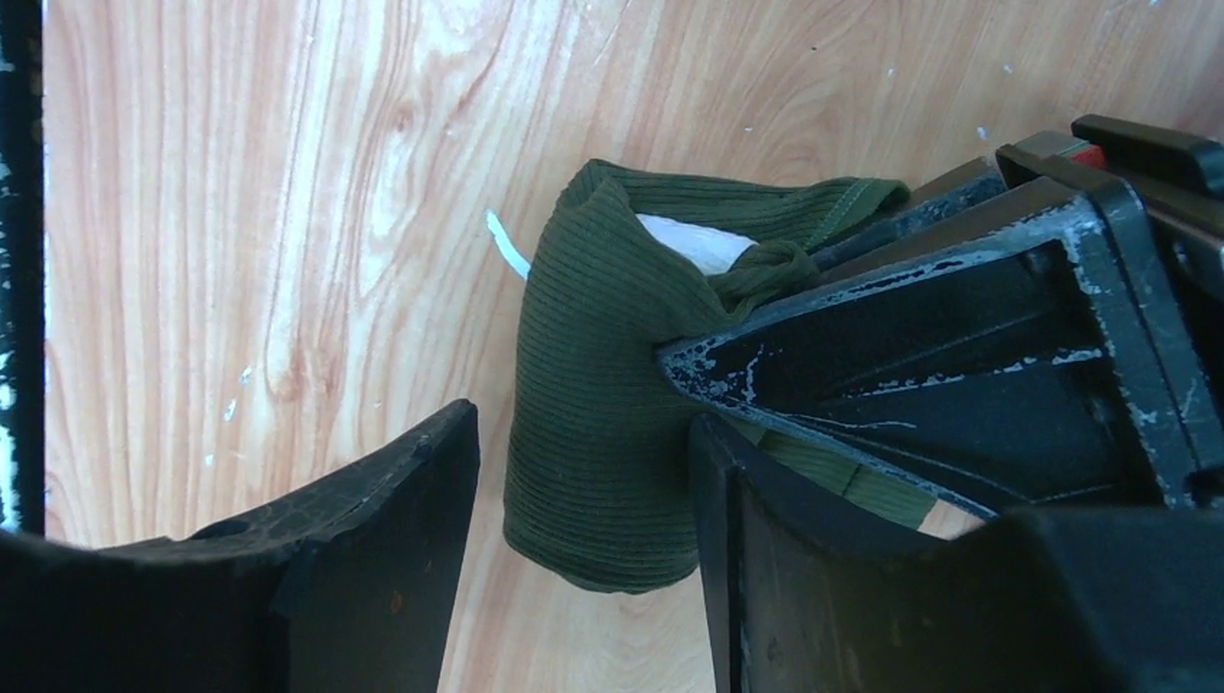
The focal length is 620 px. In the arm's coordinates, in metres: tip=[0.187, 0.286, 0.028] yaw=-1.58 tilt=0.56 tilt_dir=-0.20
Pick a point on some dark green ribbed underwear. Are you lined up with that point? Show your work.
Dark green ribbed underwear: pixel (618, 296)
Spot straight below the gripper: (581, 417)
Gap right in the image ≈ 0.008 m
Gap up in the image ≈ 0.033 m
Image right, in the arm's axes = (cos(yaw), sin(yaw)) = (cos(-1.58), sin(-1.58)) = (-0.009, -1.000)
Image up, in the arm's axes = (-sin(yaw), cos(yaw)) = (1.000, -0.009)
Move = gap right × image right + gap up × image up = 0.008 × (-0.009, -1.000) + 0.033 × (1.000, -0.009) = (0.033, -0.008) m
New position = tip + move = (0.187, 0.286) + (0.033, -0.008) = (0.220, 0.278) m
Distance to move = √(0.033² + (-0.008)²) = 0.034 m
Lined up (within 0.02 m)? 0.034 ≥ 0.02, so no
